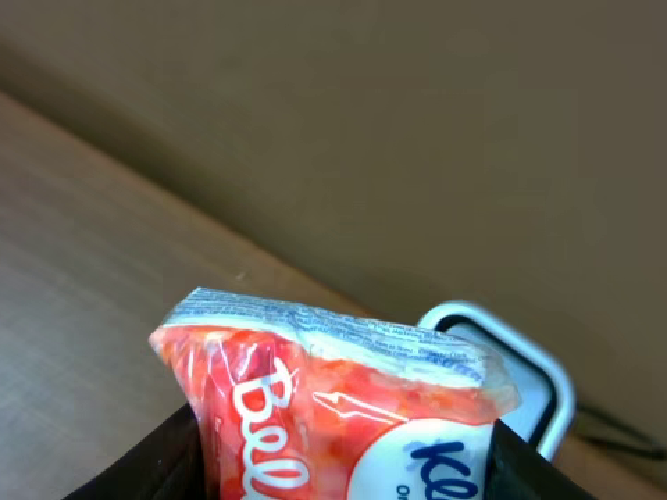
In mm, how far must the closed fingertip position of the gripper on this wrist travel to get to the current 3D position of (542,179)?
185

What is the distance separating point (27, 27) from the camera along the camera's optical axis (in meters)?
0.35

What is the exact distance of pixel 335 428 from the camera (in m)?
0.08

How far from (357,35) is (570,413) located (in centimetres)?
22.2

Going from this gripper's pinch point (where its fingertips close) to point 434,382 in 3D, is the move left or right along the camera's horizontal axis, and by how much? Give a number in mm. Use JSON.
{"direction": "right", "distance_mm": 19}

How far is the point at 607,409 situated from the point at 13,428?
0.36m

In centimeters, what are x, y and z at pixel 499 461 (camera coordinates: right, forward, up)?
(2.5, 6.6, -3.1)

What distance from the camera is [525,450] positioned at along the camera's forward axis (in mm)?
67

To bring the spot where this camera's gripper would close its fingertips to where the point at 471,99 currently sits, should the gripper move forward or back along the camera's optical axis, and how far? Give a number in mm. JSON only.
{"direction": "forward", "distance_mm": 127}

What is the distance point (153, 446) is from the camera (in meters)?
0.07

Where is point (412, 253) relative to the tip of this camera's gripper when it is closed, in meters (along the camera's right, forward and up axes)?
(0.052, 0.206, 0.032)

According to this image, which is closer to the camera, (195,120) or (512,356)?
(512,356)

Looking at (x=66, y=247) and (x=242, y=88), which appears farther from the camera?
(x=66, y=247)

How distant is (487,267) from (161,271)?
8.65 inches

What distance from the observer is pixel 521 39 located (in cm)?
19.6

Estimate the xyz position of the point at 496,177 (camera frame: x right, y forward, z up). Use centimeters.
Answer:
(8.8, 24.1, 3.9)

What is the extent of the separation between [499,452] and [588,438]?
308 millimetres

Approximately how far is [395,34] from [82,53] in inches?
9.88

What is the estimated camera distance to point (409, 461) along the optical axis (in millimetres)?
82

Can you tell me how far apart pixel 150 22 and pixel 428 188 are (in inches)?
8.14

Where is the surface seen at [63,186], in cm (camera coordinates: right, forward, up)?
(-20.5, 34.1, 4.8)

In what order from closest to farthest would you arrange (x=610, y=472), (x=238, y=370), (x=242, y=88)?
(x=238, y=370), (x=242, y=88), (x=610, y=472)

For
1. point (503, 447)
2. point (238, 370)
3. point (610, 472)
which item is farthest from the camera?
point (610, 472)

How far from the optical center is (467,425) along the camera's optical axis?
0.268 ft

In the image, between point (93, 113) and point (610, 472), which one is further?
point (93, 113)

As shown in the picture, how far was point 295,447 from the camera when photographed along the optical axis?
8.5cm

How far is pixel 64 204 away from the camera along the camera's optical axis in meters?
0.33
